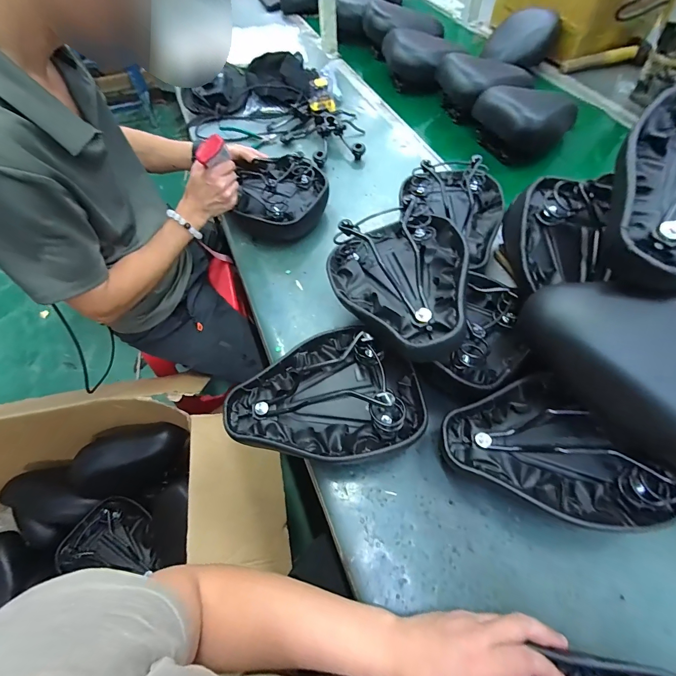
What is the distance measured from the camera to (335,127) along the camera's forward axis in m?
0.875

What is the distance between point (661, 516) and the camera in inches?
15.43

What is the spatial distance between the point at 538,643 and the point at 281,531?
487 mm

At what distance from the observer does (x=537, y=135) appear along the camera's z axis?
30.44 inches

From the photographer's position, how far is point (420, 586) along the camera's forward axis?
41.7cm

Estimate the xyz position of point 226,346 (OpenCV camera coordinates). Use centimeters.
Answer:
(-27.1, 2.0, 86.5)

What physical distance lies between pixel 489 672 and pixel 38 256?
0.719 meters

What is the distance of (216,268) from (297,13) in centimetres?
117.1

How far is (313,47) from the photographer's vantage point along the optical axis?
1210 mm

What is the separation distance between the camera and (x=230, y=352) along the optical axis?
0.867 metres

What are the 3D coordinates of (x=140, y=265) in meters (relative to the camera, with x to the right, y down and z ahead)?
(-0.352, -0.129, 0.637)

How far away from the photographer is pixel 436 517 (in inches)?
17.92

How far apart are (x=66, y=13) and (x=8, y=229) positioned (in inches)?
12.67

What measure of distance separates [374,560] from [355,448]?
5.20 inches

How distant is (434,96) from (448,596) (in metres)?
1.207

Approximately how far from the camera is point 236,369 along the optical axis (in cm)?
86.5

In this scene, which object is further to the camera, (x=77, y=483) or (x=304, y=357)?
(x=77, y=483)

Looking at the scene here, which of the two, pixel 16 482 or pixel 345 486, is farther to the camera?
pixel 16 482

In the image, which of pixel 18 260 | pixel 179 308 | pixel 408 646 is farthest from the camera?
pixel 179 308

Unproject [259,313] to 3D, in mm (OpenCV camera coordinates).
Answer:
(-145, -44, 654)

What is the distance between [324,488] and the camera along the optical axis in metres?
0.484

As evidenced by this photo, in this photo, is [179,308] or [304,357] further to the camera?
[179,308]

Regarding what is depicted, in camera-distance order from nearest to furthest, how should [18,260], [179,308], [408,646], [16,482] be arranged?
[408,646] → [18,260] → [179,308] → [16,482]
